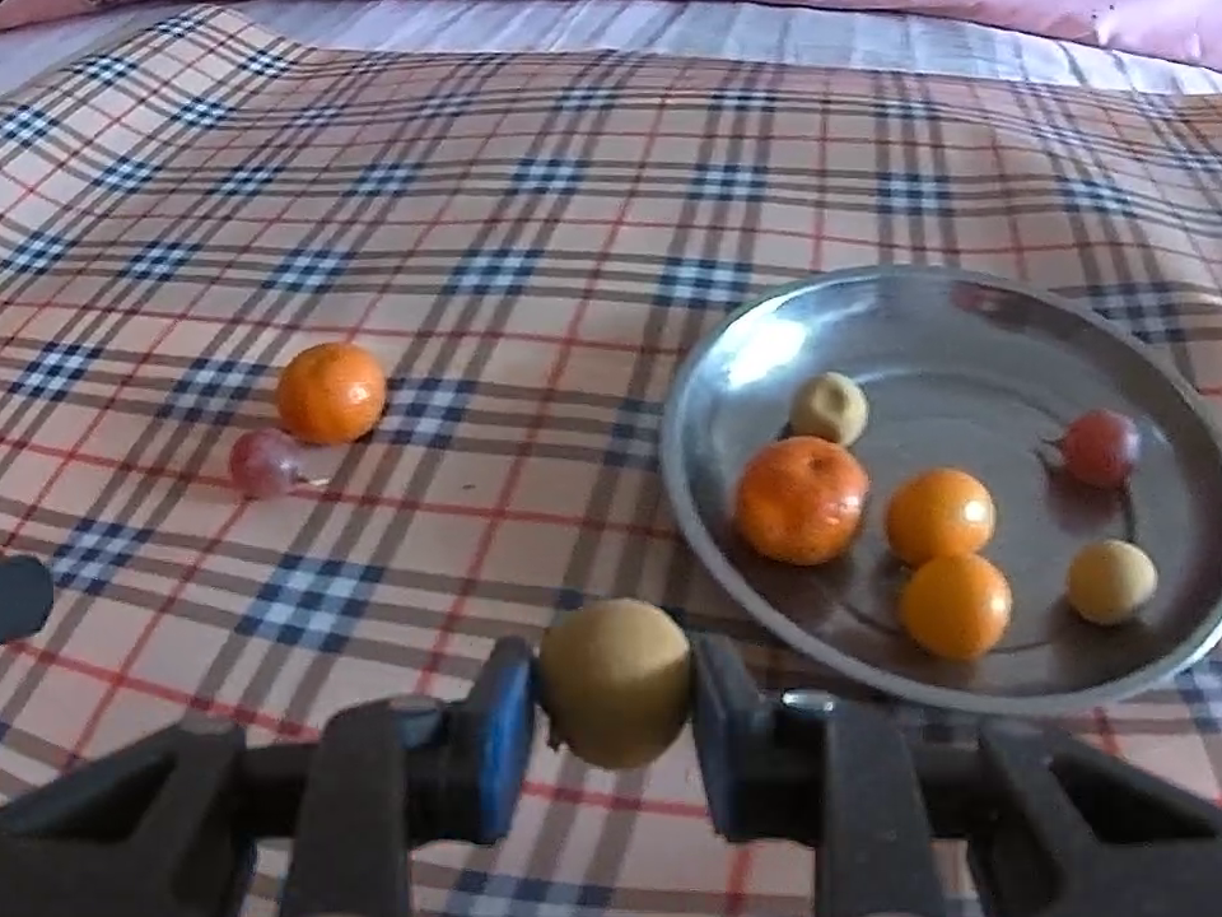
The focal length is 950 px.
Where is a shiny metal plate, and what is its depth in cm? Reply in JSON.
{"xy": [974, 371], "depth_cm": 37.4}
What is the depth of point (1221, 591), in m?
0.259
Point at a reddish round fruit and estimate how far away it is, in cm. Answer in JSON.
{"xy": [1101, 446], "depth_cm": 31.4}
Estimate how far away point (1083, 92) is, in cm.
60.1
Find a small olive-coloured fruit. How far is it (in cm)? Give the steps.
Pixel: (612, 664)
Edge pixels: (614, 599), (614, 769)
Span in the image = 769 - 599 = 170 px
Real span ≈ 2.4 cm
Distance = focal length * real span / span in the image = 950 * 2.4 / 170 = 13.4 cm
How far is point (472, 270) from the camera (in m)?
0.444
